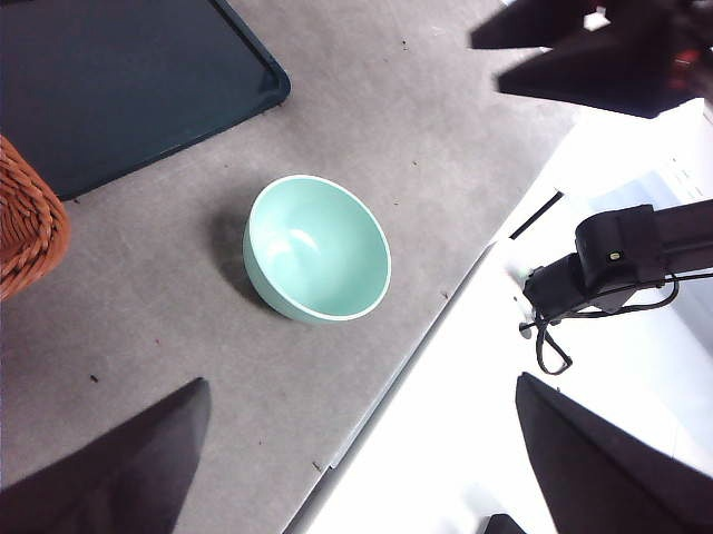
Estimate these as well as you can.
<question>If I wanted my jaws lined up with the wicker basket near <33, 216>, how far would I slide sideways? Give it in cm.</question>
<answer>17.9 to the left</answer>
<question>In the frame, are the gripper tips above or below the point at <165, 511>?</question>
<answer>above</answer>
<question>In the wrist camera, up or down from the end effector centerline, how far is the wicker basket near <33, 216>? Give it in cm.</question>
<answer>0.1 up</answer>
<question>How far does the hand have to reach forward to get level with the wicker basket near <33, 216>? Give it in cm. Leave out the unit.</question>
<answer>16.1</answer>
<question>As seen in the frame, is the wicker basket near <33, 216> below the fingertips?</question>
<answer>no</answer>
